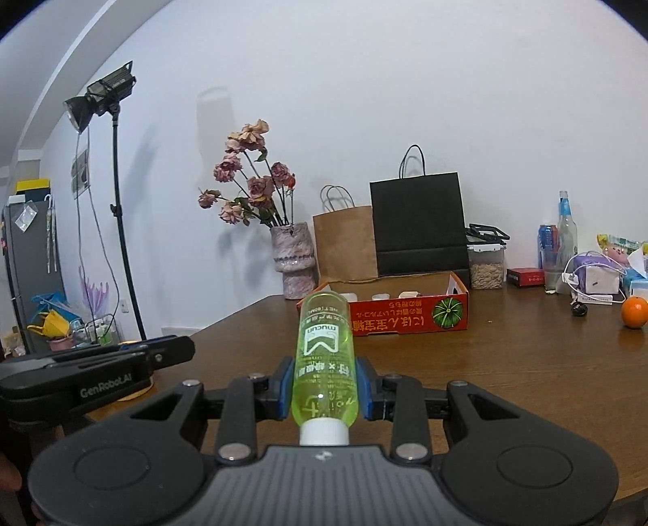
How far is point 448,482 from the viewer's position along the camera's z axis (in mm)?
45

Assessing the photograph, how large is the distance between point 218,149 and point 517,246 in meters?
1.136

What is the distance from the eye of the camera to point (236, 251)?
114.2cm

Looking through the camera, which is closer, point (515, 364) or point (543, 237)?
point (515, 364)

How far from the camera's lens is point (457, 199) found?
2.321 ft

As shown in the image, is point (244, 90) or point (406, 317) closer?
point (406, 317)

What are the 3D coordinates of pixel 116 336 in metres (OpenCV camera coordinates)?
(-1.377, 0.288, 1.620)

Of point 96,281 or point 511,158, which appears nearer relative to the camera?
point 511,158

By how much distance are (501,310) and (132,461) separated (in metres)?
0.674

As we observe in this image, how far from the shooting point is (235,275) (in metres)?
1.173

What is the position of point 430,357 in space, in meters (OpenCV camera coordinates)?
(0.159, 0.100, 0.432)

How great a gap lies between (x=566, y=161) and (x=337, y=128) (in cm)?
74.6

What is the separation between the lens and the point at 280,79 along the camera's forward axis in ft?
2.930

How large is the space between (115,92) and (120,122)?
699 mm

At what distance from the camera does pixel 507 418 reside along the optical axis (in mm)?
68

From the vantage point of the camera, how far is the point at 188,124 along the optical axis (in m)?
1.085

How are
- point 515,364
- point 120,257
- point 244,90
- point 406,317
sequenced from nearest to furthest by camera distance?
1. point 515,364
2. point 406,317
3. point 244,90
4. point 120,257

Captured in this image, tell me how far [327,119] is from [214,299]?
33.65 inches

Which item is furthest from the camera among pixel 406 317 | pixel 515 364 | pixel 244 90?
pixel 244 90

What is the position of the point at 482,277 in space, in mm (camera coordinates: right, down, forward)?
(423, -39, 740)

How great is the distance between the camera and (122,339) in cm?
167.6

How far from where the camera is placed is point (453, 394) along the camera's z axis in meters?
0.083

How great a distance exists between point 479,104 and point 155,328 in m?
1.793
